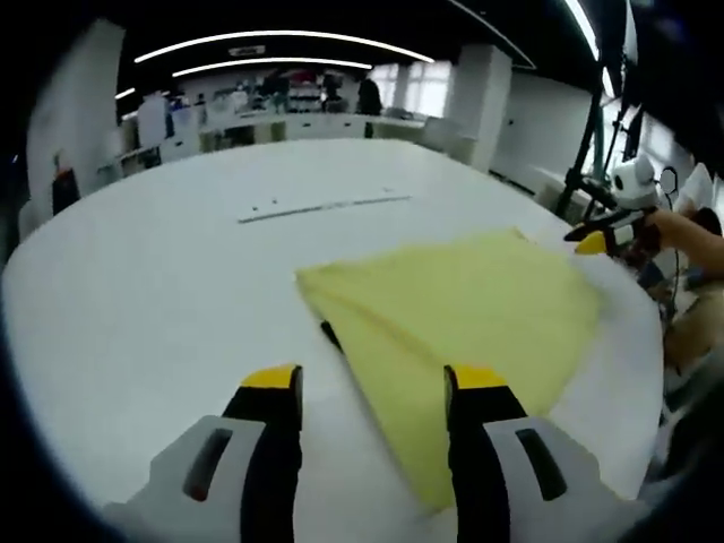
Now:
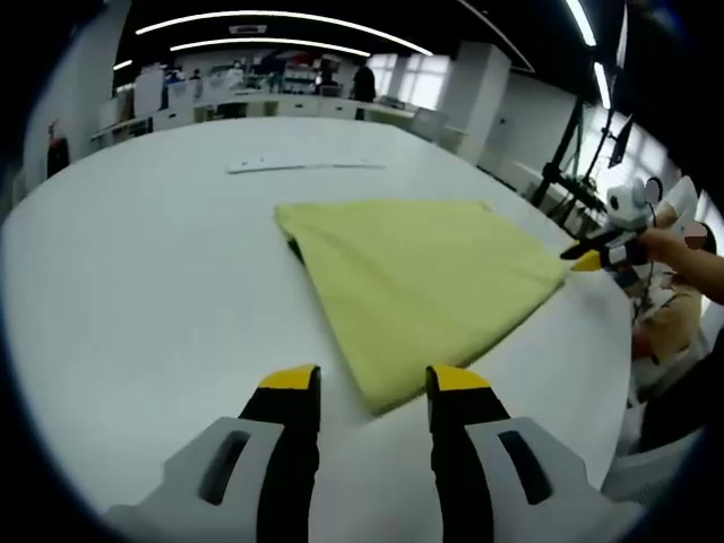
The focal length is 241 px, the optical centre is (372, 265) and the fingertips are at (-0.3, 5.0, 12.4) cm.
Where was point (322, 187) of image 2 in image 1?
[346, 235]
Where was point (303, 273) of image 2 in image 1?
[339, 356]
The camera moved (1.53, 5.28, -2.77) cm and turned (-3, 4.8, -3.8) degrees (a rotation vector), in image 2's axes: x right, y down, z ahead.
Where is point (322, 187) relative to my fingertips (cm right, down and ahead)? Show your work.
Match in image 1: (346, 235)
Lens distortion: too large to triangulate
Estimated depth ~ 31.1 cm
Right of the camera ~ -6.7 cm
Down from the camera ~ -10.6 cm
From the fingertips = (right, down, depth) - fingertips = (-6.7, -10.6, 31.1) - (-0.3, 5.0, 12.4) = (-6.4, -15.6, 18.7) cm
Would the fingertips close on that exact spot? no
